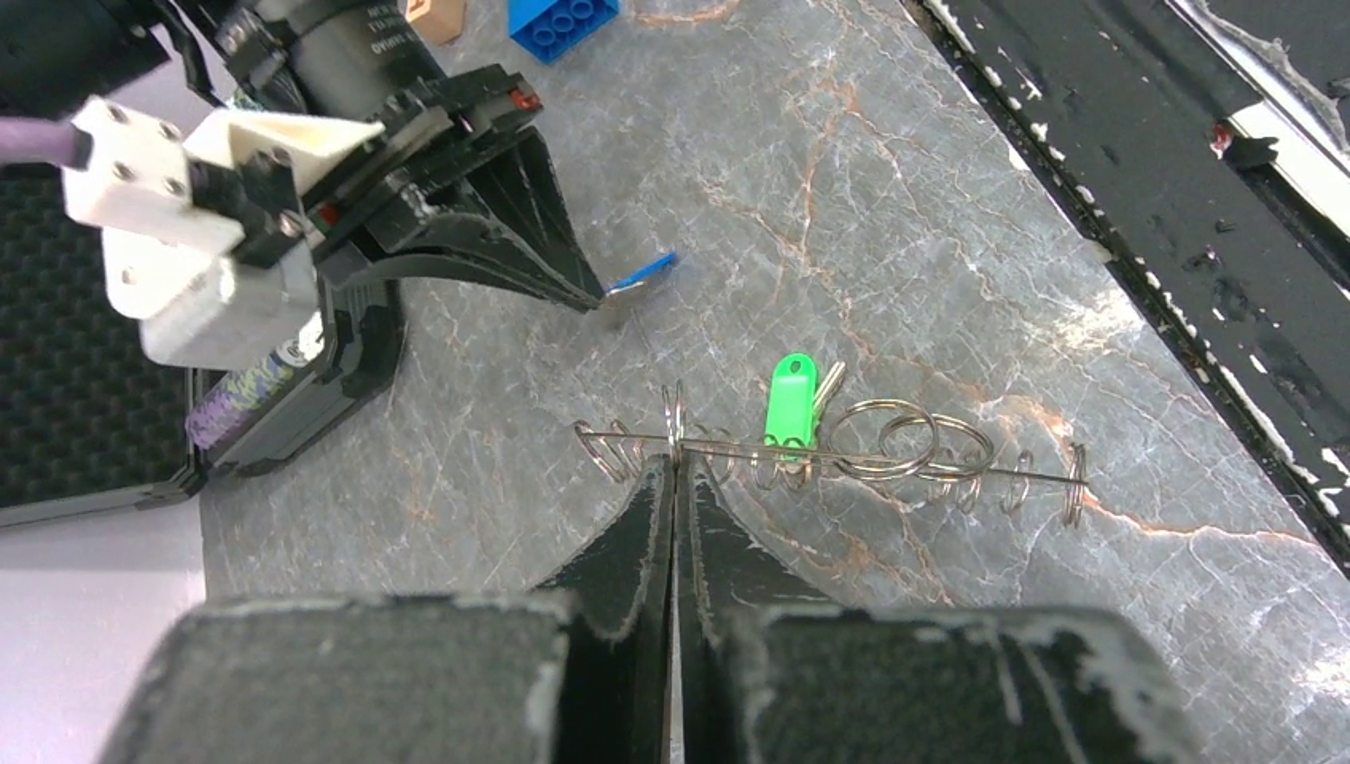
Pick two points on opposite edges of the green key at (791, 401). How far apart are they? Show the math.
Real size ≈ 4.3 cm
Edge pixels: (787, 446), (797, 353)
Apparent size = √((797 - 787)² + (446 - 353)²) = 94 px
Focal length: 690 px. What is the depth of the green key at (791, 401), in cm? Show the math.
Distance = focal length × real size / apparent size = 690 × 4.3 / 94 = 31.6 cm
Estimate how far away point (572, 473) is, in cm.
38.1
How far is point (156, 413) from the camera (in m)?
0.555
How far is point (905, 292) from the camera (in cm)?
29.2
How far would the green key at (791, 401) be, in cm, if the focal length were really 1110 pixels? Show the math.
Distance = focal length × real size / apparent size = 1110 × 4.3 / 94 = 50.8 cm
